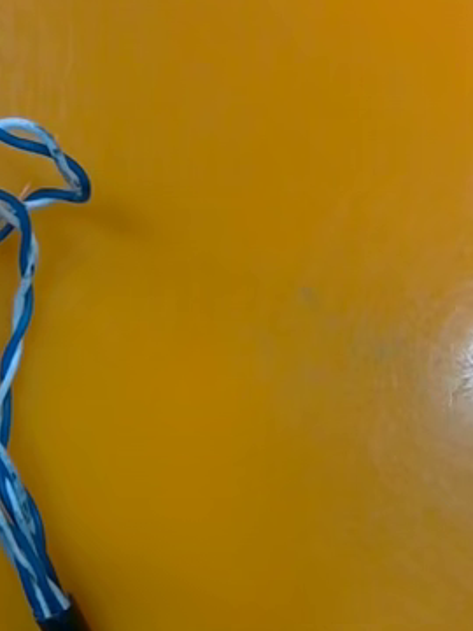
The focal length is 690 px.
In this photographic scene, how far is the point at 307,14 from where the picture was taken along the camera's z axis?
96mm

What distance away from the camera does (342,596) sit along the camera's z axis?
3.94 inches

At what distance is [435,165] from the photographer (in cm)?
9.9

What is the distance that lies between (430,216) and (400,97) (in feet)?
0.053

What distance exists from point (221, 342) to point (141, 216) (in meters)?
0.020

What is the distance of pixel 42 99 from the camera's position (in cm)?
9.1

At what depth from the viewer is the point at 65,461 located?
0.093m

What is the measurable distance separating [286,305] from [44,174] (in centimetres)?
3.7

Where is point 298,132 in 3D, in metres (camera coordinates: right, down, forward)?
(0.008, -0.024, 0.096)

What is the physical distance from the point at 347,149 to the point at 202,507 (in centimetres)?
5.3

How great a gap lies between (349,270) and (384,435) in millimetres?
24

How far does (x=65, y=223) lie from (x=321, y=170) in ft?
0.115

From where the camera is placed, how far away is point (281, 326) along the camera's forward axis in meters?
0.097

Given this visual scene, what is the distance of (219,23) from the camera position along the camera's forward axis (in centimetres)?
9.4

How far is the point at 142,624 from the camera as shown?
96mm

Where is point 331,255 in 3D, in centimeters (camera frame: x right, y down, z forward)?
(1.3, -0.8, 9.8)

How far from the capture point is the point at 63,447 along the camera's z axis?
93 mm

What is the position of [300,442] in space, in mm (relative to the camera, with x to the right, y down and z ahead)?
(9, 18, 98)
